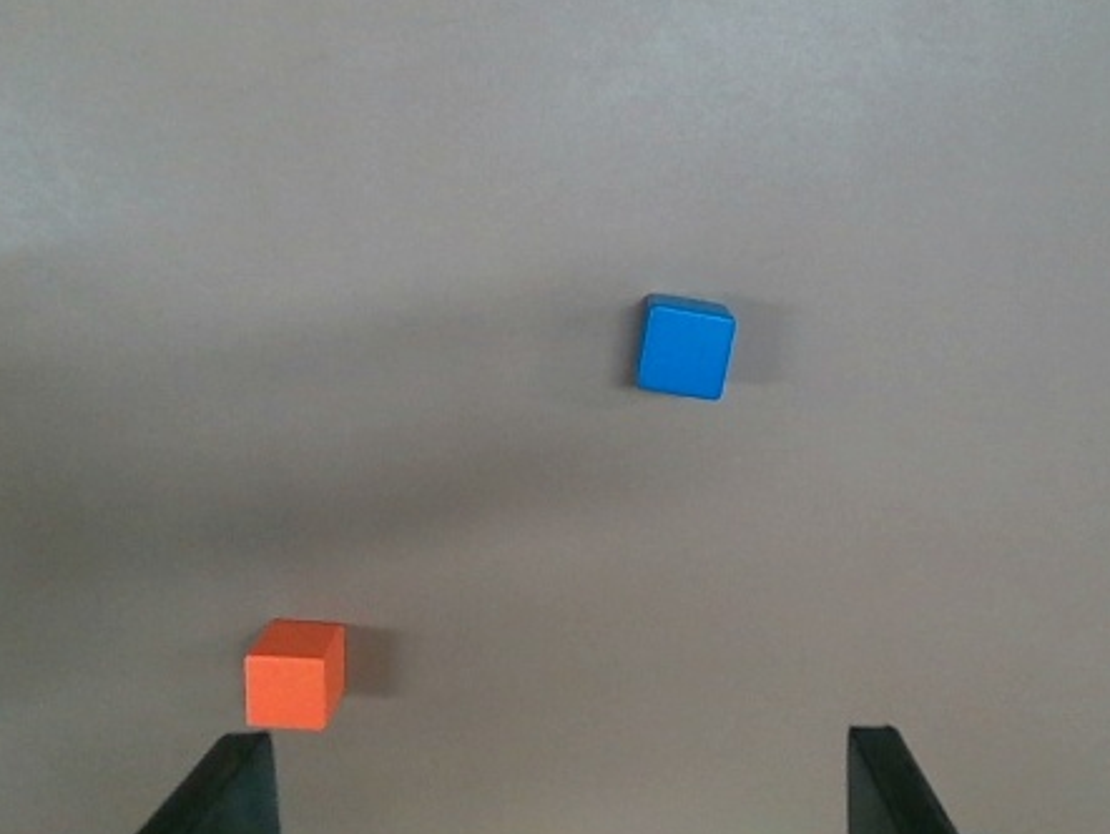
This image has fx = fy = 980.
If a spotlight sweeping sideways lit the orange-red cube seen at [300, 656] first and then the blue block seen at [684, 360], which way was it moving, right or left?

right

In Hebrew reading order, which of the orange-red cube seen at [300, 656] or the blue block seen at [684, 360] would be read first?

the blue block

